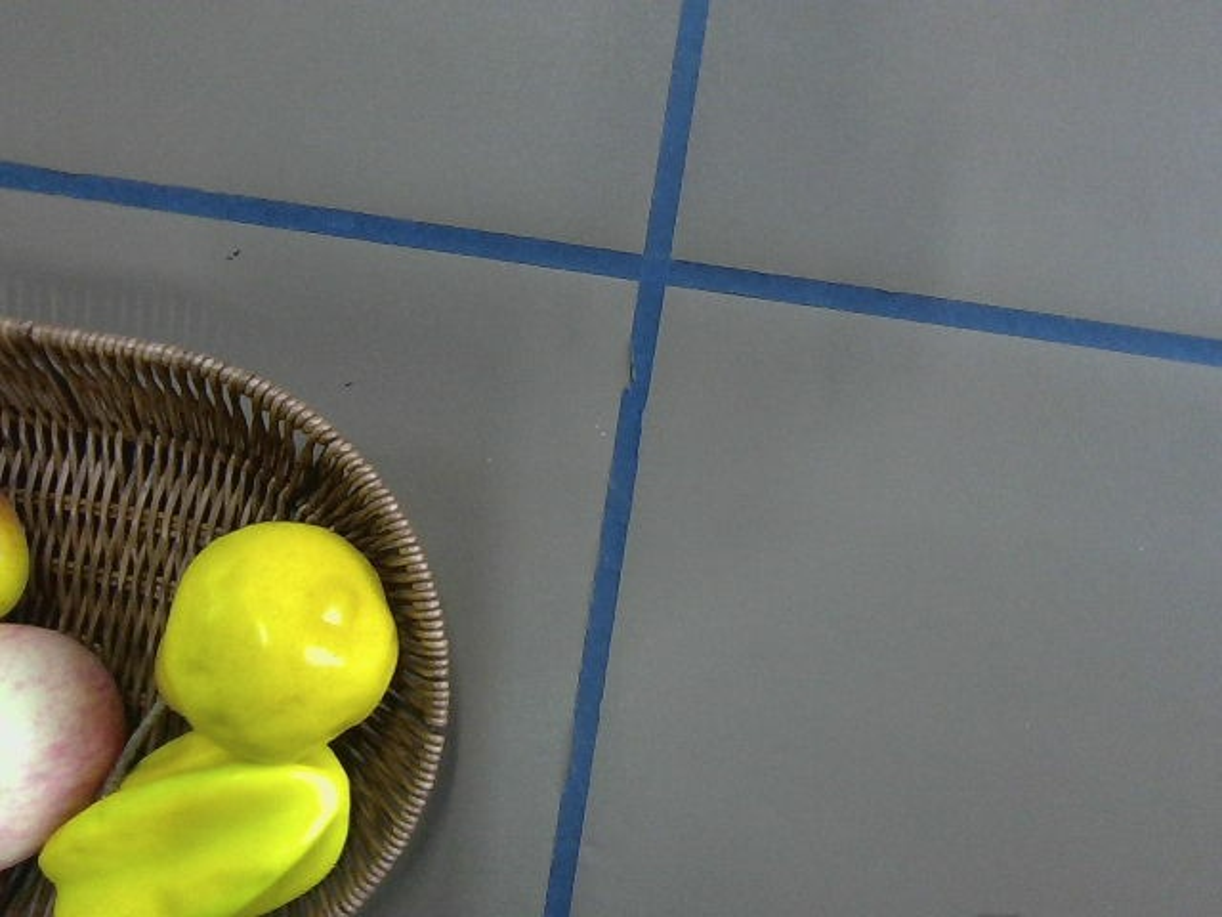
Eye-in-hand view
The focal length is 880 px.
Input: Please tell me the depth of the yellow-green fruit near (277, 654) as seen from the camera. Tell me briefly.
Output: The yellow-green fruit near (277, 654) sits about 0.26 m away.
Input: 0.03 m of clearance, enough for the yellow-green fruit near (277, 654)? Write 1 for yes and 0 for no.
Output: 0
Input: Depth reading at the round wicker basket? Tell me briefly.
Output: It's 0.33 m away.
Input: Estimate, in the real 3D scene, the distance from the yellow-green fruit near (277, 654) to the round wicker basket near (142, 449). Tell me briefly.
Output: 0.12 m or so.
